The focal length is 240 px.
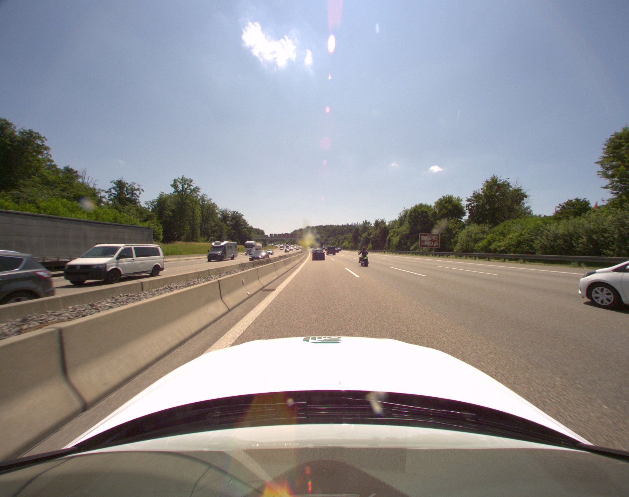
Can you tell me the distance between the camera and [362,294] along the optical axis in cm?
767

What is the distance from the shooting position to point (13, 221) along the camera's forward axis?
13.3 metres

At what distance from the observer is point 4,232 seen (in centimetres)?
1292

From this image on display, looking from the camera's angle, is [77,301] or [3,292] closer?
[77,301]

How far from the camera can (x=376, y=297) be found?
714 centimetres

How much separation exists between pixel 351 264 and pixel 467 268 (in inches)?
349

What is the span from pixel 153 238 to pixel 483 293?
1114 inches

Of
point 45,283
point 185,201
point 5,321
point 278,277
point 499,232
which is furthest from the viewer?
point 185,201

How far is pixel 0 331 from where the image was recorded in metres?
3.01

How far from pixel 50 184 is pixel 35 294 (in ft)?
239

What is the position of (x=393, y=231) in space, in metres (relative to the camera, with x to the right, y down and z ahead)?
(23.59, -4.74, 74.48)

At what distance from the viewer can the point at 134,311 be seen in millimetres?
3193

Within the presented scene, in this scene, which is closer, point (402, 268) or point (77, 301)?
point (77, 301)

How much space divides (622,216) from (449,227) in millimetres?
25044

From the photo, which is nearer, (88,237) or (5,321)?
(5,321)

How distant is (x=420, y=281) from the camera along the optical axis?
10102 mm

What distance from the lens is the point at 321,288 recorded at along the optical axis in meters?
8.96

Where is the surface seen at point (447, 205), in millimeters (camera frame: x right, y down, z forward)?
(26859, -8641, 49139)

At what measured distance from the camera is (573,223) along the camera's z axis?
20.6 metres

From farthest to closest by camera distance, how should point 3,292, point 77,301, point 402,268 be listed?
point 402,268
point 3,292
point 77,301

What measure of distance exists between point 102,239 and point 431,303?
23880mm

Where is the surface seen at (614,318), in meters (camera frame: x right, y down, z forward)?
(5.85, 1.40, 4.66)

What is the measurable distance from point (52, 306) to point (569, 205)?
36.4m
